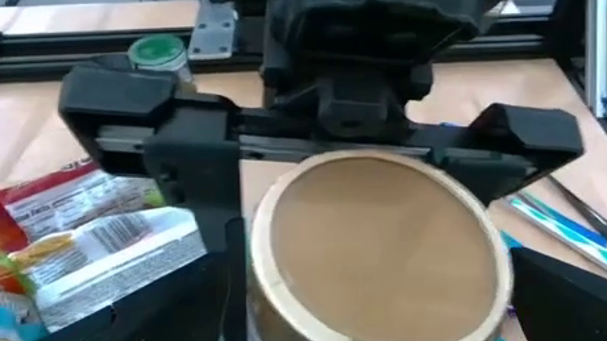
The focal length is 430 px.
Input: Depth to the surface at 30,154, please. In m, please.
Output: 0.436
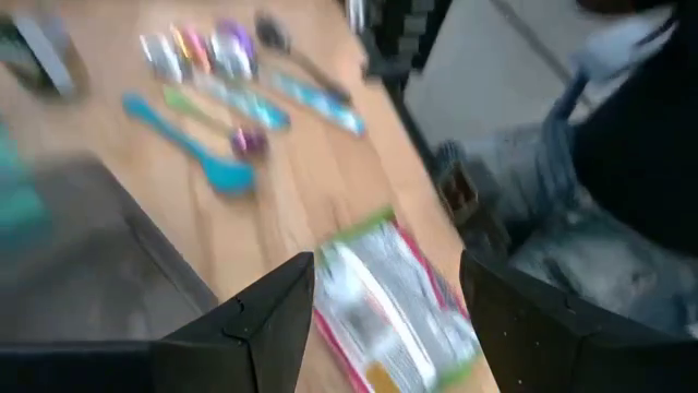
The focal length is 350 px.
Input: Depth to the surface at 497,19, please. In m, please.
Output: 2.171
